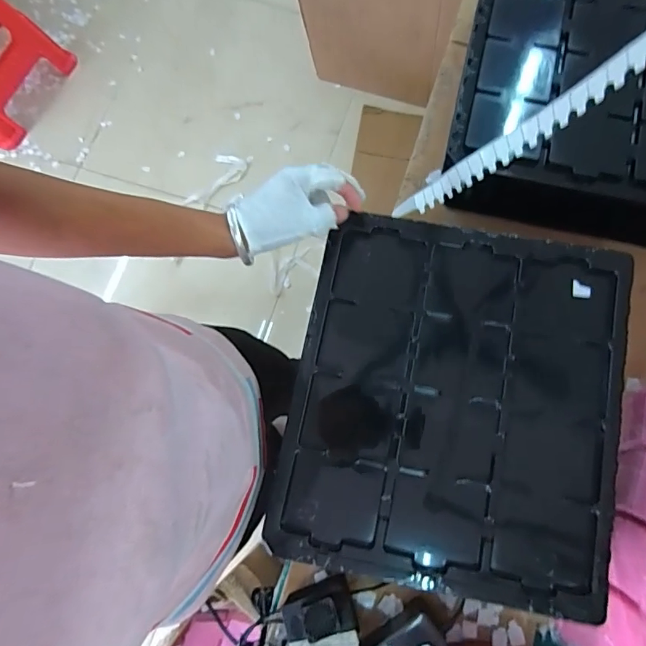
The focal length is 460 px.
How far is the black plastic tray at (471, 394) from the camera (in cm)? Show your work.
Endpoints: (513, 235), (456, 596)
Actual size: about 38.5 cm
Size in pixels = sqrt((513 - 456)^2 + (596 - 235)^2) = 365 px
Distance from the camera = focal length * actual size / size in pixels = 460 * 38.5 / 365 = 48.5 cm
